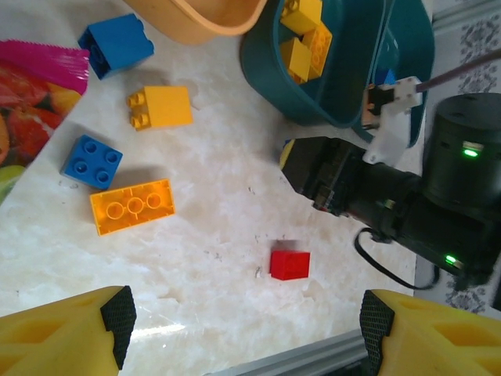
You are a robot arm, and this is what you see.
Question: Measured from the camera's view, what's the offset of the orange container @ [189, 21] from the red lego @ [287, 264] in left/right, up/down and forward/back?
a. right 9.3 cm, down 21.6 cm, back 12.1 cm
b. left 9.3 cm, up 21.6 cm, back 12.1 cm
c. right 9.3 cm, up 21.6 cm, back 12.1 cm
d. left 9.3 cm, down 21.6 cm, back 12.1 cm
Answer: b

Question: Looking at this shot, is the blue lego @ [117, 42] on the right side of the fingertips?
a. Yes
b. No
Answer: b

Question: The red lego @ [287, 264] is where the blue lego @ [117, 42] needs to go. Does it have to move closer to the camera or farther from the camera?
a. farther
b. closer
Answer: a

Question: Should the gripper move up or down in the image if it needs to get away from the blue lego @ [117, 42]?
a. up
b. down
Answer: b

